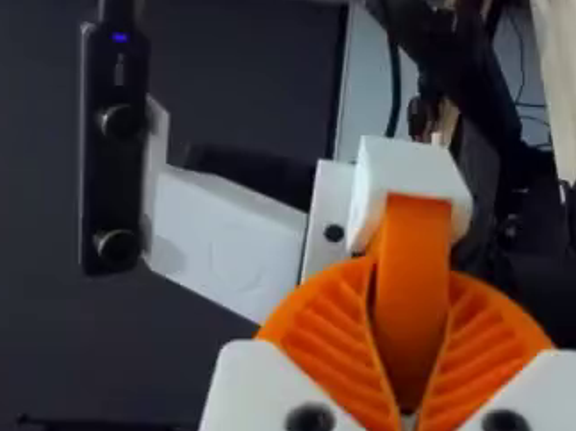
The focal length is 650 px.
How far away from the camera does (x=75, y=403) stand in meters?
2.443

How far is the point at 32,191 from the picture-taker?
293.4 centimetres

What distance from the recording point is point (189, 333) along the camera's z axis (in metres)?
2.559

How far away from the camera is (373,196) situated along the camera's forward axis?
0.226m

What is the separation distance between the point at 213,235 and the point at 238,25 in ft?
10.842

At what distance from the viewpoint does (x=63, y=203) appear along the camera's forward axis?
9.499ft

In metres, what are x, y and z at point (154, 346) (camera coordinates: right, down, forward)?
(-0.493, 0.495, 2.541)

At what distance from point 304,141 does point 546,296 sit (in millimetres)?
2738

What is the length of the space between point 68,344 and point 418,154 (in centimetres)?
253.3

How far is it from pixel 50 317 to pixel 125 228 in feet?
8.066

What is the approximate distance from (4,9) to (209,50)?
99.2 cm

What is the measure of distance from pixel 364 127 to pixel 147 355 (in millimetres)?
1506

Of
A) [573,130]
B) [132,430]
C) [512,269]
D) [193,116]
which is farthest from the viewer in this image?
[193,116]

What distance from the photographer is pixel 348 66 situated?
343.4 centimetres

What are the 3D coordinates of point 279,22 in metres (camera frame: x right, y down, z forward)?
(-0.036, -1.008, 3.484)

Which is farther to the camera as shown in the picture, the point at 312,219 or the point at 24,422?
the point at 24,422

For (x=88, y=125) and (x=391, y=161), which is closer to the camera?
(x=391, y=161)

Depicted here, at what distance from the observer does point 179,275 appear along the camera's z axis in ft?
1.092

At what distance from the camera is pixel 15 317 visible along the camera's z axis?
2.638 meters

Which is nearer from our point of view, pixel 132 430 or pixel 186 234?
pixel 186 234

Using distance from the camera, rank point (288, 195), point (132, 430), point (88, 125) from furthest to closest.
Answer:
point (132, 430) > point (288, 195) > point (88, 125)

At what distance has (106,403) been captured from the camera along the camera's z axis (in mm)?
2436

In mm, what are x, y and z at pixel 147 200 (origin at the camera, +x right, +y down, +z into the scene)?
(-67, -7, 333)
